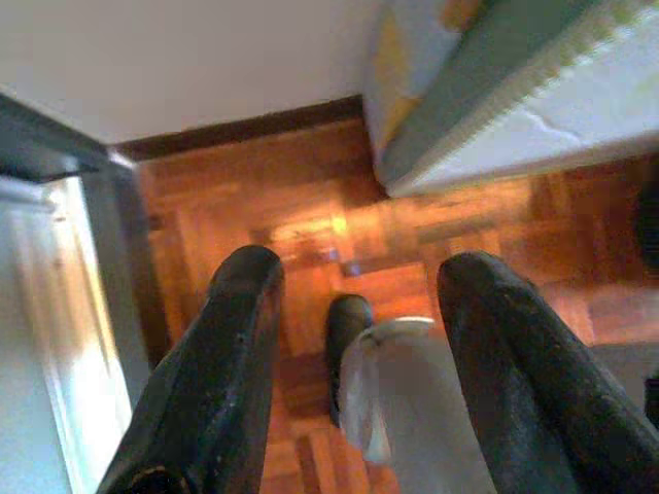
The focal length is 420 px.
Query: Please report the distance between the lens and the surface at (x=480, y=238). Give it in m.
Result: 0.658 meters
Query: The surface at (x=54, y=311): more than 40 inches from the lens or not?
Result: no
